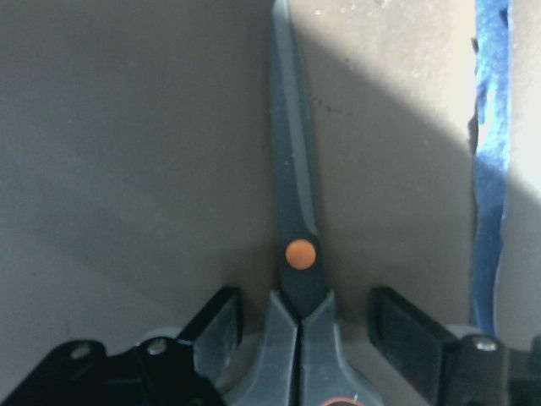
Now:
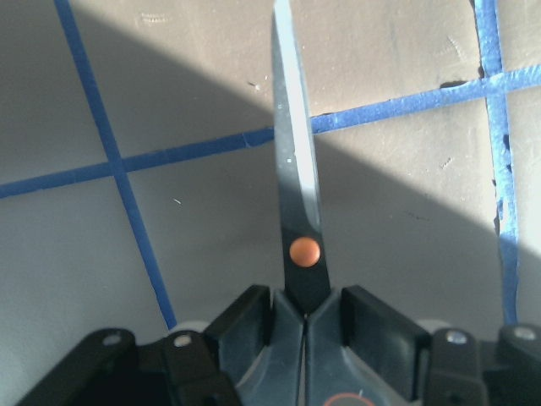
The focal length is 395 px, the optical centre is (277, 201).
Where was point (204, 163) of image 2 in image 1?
out of view
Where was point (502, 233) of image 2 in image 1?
[481, 150]
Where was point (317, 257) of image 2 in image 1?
moved
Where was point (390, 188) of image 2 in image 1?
[282, 39]
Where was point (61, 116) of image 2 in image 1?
out of view
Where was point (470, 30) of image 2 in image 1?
out of view
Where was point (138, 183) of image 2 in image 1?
out of view
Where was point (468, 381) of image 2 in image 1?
on the gripper
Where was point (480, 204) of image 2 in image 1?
[447, 88]
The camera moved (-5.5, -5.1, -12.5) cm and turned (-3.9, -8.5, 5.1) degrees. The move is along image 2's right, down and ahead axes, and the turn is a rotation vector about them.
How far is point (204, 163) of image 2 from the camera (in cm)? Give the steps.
Same point in image 1: out of view, so can't triangulate
Depth by eye ≈ 25.7 cm
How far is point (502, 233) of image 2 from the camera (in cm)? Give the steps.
Same point in image 1: (481, 150)
Lens distortion: small
Without the rotation = (481, 150) rotated by (3.9, 8.5, -5.1) degrees = (558, 93)
Parallax in y = 93 − 233 = -140 px
Pixels from centre = 93 − 201 = -108 px
Depth = (focal length × move down − pixels from centre × move ahead) ÷ parallax = (395 × (-5.1) − (-108) × (-12.5)) ÷ (-140) = (-2014.5 − 1350) ÷ (-140) = -3364.5 ÷ (-140) = 24.0 cm
